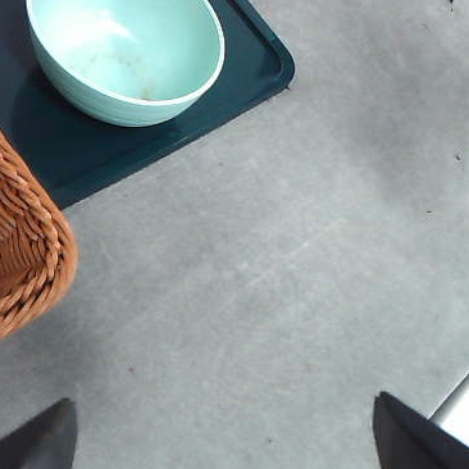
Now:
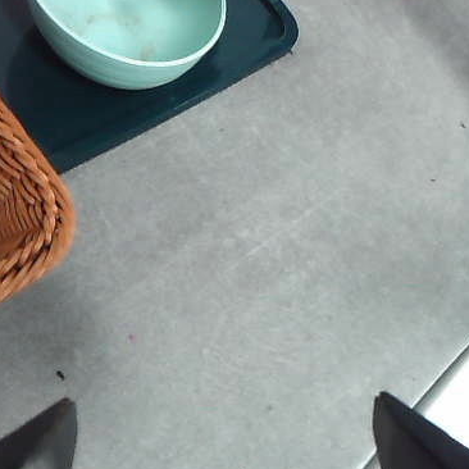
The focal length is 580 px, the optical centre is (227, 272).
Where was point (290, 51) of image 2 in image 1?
[287, 88]
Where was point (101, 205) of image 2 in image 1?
[103, 239]
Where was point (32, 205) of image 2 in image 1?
[35, 242]
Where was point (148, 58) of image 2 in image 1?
[148, 97]
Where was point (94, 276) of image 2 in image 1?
[95, 309]
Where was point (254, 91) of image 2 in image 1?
[252, 126]
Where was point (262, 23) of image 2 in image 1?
[259, 61]
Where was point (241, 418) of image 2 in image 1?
[241, 450]
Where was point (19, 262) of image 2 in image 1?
[22, 297]
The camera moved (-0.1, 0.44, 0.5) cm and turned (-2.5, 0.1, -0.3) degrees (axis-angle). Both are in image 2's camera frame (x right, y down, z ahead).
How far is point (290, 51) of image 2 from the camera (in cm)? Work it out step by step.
Match in image 1: (287, 88)
Lens distortion: small
Corrected for the turn = (287, 88) rotated by (2.5, -0.1, 0.3) degrees = (288, 60)
Shift in y = 60 - 51 = 9 px, too small to triangulate
Estimated depth: about 45.1 cm
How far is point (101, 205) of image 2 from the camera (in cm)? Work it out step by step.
Match in image 1: (103, 239)
Lens distortion: small
Corrected for the turn = (103, 239) rotated by (2.5, -0.1, 0.3) degrees = (102, 213)
Shift in y = 213 - 205 = 8 px, too small to triangulate
Estimated depth: about 34.9 cm
